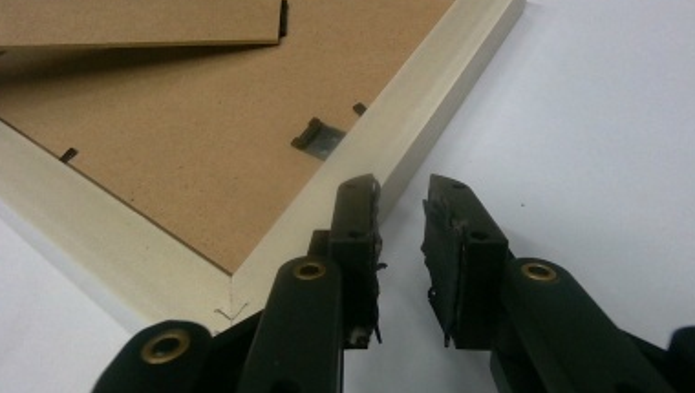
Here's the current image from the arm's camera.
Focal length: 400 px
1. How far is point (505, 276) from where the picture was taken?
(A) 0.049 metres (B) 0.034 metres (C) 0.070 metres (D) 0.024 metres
(C) 0.070 metres
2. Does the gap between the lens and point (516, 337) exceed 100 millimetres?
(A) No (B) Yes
(A) No
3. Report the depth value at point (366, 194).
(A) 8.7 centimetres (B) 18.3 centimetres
(A) 8.7 centimetres
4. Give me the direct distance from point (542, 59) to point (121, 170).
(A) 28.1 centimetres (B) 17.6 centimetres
(B) 17.6 centimetres
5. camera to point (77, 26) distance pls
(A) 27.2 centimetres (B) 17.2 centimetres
(B) 17.2 centimetres
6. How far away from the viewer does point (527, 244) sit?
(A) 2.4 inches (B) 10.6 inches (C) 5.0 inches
(C) 5.0 inches
